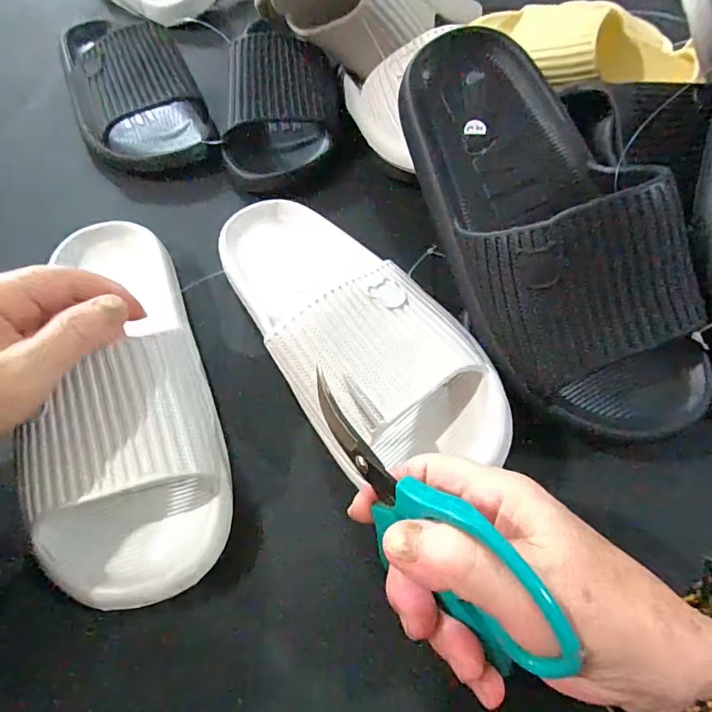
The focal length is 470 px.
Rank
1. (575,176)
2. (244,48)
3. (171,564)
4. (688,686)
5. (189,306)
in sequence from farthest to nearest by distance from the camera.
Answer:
(244,48) > (189,306) > (575,176) > (171,564) > (688,686)

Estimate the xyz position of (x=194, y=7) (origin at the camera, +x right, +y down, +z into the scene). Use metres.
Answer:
(-0.194, -0.419, 0.569)

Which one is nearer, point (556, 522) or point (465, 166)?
point (556, 522)

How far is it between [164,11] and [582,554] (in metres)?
0.69

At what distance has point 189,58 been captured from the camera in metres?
0.51

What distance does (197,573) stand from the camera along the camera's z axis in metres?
0.23

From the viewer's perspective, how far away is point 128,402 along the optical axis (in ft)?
0.77

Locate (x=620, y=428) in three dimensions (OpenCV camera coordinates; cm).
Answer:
(14.1, 3.9, 25.3)

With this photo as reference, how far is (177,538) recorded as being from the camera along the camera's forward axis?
240 mm

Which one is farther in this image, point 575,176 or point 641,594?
point 575,176

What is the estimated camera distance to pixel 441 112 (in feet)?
0.97

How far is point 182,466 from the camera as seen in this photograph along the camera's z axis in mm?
234

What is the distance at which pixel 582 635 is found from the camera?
0.16m

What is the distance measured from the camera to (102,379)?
0.23 metres

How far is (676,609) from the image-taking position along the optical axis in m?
0.17

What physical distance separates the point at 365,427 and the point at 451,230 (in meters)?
0.13

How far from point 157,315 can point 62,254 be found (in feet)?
0.35

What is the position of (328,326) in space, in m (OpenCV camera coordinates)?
(-0.015, -0.016, 0.251)

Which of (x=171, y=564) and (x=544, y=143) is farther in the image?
(x=544, y=143)

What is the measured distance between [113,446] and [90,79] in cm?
36.5

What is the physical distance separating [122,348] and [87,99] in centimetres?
32.1

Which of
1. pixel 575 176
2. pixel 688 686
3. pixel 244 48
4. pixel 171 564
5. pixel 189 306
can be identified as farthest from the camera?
pixel 244 48

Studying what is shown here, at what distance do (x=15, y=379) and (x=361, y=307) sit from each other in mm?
167
